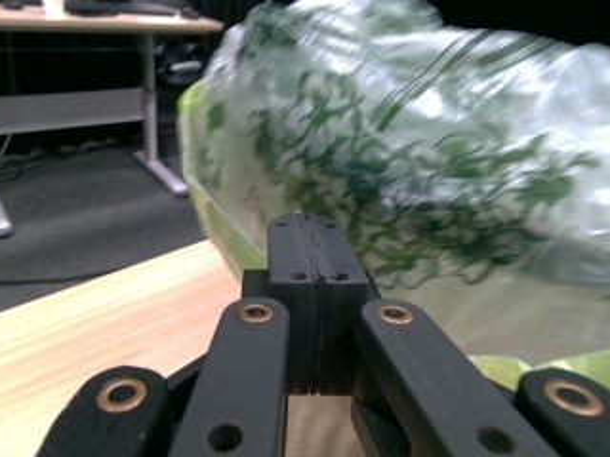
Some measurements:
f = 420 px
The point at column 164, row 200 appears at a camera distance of 1.82 metres.
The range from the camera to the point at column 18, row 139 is 1.86 metres.
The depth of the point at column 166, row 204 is 1.80 metres.
